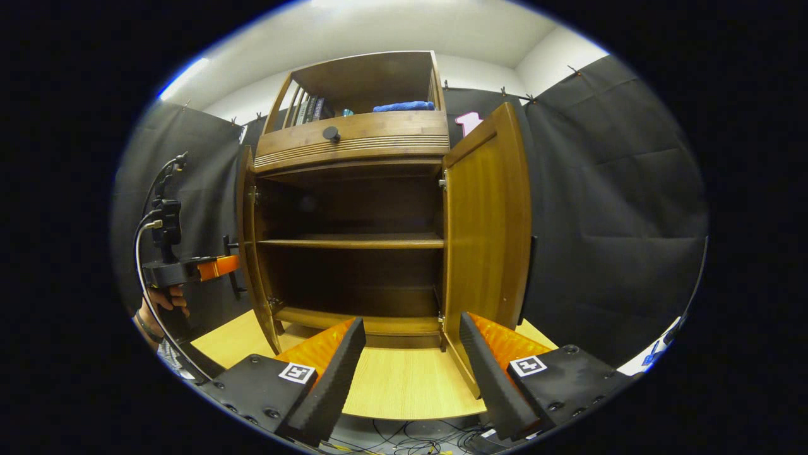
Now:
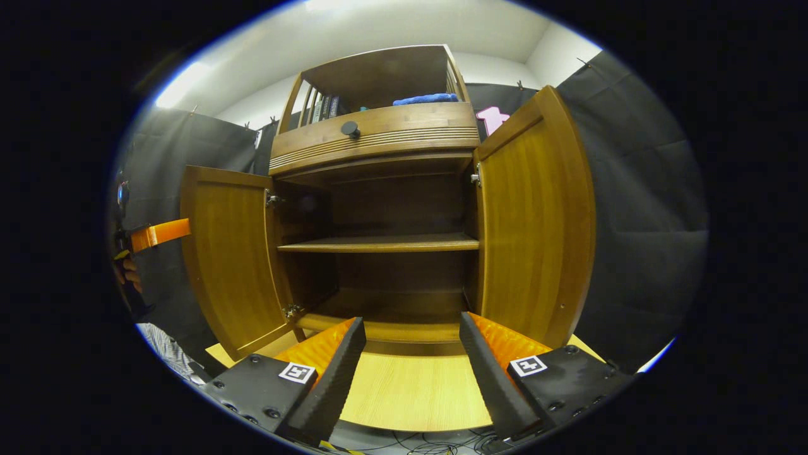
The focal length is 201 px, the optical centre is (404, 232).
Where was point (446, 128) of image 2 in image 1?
[419, 136]
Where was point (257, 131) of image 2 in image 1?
[243, 126]
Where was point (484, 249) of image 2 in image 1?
[447, 248]
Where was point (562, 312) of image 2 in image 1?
[504, 305]
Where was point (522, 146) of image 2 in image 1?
[479, 157]
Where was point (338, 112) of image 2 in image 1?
[322, 114]
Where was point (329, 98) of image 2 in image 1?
[315, 99]
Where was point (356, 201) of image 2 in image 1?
[334, 200]
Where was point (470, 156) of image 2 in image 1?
[440, 162]
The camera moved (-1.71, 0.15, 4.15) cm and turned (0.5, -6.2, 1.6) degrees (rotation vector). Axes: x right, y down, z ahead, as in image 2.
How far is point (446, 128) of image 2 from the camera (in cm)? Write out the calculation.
Same point in image 1: (419, 136)
Lens distortion: too large to triangulate
Depth ≈ 39.4 cm
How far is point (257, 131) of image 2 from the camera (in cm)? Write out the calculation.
Same point in image 1: (243, 126)
Lens distortion: too large to triangulate
Depth ≈ 91.7 cm
